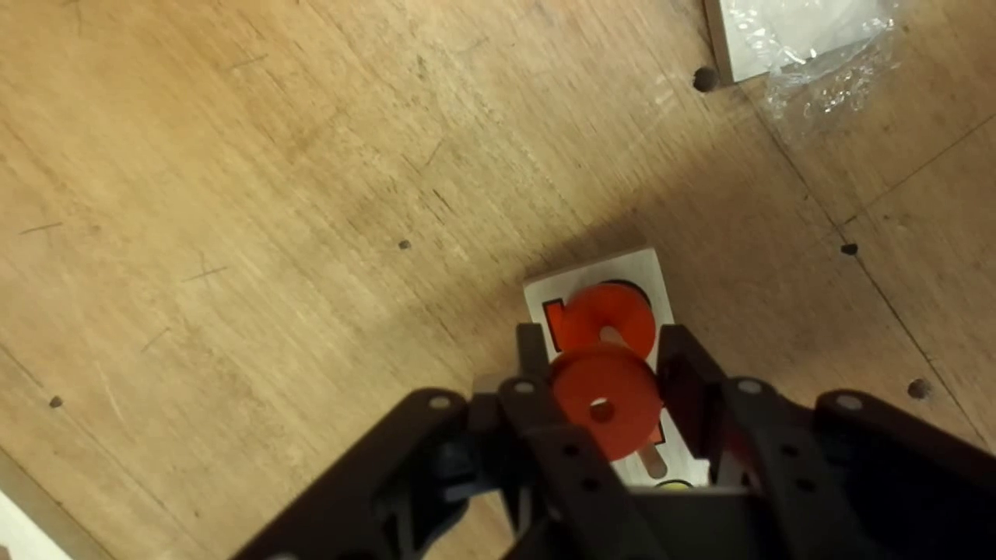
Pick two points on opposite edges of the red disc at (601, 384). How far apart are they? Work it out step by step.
True size ≈ 3.2 cm
Edges: (567, 351), (651, 433)
Size in the image = sqrt((651 - 567)^2 + (433 - 351)^2) = 117 px
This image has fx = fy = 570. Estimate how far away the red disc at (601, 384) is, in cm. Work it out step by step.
Distance from the camera = focal length * true size / size in the image = 570 * 3.2 / 117 = 15.6 cm
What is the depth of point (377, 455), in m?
0.101
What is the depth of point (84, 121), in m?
0.224
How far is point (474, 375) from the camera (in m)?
0.243
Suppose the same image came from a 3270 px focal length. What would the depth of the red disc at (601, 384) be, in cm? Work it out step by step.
Distance from the camera = focal length * true size / size in the image = 3270 * 3.2 / 117 = 89.4 cm
